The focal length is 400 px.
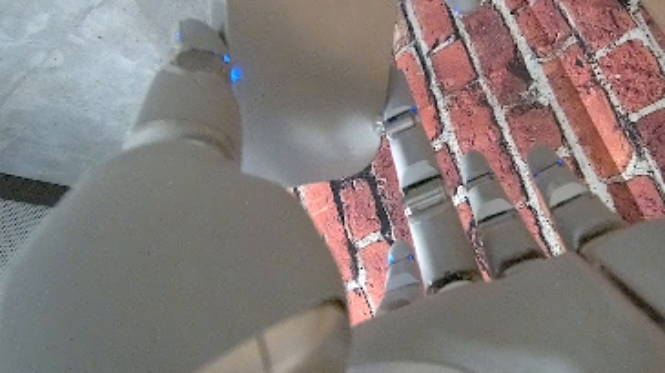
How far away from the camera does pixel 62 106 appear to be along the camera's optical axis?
1.23 meters

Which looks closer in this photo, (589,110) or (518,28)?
(589,110)

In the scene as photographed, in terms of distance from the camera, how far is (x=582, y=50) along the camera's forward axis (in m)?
0.50

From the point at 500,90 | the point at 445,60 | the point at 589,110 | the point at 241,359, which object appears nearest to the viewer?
the point at 241,359

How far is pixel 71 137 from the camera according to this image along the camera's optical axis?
1.34 metres

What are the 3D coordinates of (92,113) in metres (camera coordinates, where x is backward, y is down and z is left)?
(-1.276, -0.189, 0.660)

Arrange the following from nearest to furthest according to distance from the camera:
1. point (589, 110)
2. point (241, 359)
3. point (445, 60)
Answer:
point (241, 359) → point (589, 110) → point (445, 60)

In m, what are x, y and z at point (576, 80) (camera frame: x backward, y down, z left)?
(-0.494, -0.130, -0.326)

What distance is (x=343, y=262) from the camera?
64.1 cm

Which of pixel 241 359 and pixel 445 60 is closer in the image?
pixel 241 359

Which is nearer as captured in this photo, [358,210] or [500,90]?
[500,90]

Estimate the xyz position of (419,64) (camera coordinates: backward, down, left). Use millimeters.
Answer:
(-659, -187, -149)

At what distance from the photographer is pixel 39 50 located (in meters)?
1.06

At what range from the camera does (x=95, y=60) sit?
3.688 feet

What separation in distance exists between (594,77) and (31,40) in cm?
115.7

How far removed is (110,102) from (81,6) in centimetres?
31.1

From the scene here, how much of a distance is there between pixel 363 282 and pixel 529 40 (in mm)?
413

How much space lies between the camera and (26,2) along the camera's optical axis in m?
0.96

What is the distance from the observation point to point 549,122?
19.71 inches

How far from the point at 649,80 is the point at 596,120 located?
0.239ft

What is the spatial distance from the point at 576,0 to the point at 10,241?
153.6 cm

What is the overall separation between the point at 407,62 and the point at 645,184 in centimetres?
39.8

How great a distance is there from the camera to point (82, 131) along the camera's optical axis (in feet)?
4.38
